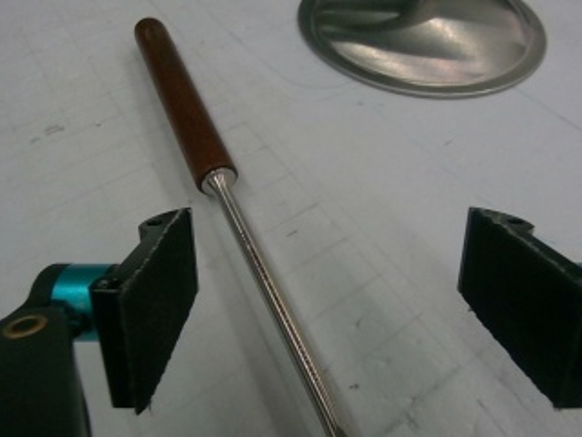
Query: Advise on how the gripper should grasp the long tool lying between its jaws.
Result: Line the jaws up on either side of the tool and close them gently so it doesn't roll or slip.
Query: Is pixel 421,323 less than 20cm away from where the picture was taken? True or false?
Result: True
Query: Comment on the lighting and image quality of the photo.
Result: The lighting is rather dim and the image looks slightly soft and low in resolution, but the main objects are still clear.
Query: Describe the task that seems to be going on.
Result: A gripper with open jaws appears to be getting ready to pick up a long tool from a flat surface.
